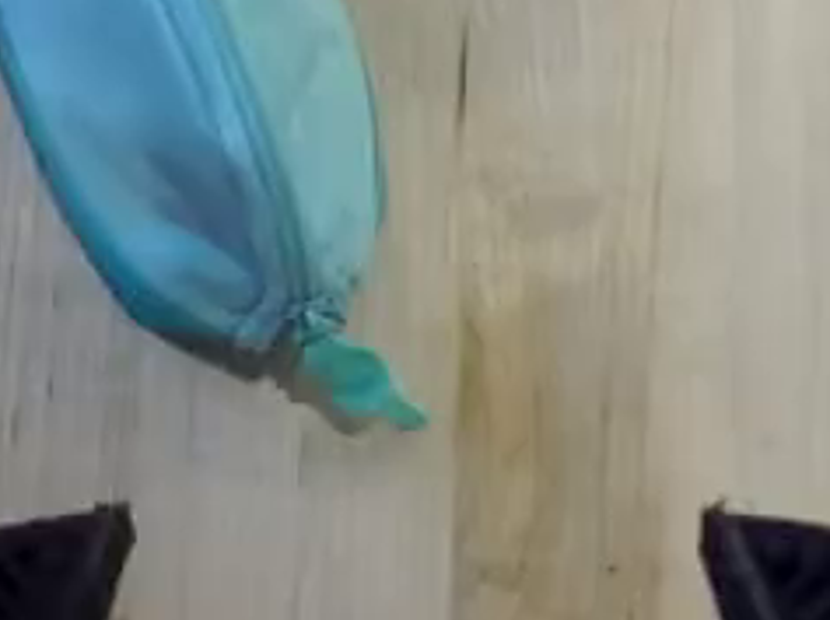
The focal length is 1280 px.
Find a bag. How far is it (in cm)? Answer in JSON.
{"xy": [173, 40], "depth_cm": 28.1}
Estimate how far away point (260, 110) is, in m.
0.28
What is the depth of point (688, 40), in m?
0.41
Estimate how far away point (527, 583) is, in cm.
37.5
